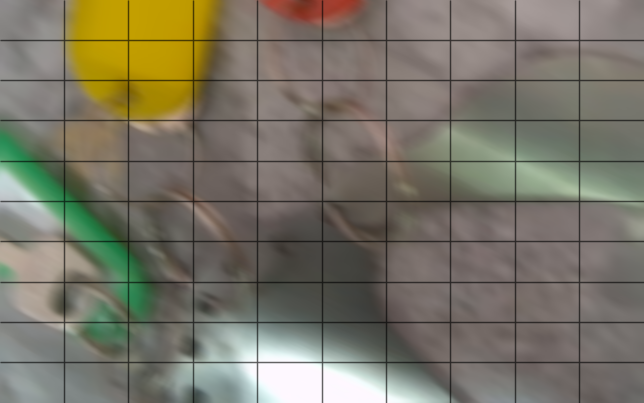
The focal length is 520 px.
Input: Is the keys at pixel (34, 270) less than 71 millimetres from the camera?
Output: No.
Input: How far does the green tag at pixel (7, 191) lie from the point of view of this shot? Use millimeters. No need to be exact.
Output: 100 millimetres.
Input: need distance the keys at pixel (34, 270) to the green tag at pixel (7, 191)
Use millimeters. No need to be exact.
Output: 14 millimetres.
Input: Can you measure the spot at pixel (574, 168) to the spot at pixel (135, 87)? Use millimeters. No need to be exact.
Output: 73 millimetres.
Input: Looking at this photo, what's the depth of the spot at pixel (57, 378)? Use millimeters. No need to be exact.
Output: 114 millimetres.
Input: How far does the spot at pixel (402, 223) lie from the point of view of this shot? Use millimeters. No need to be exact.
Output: 92 millimetres.
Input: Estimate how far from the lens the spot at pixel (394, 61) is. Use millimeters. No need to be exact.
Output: 84 millimetres.
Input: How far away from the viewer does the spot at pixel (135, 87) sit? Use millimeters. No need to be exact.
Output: 86 millimetres.
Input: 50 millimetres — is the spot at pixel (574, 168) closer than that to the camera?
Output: No.
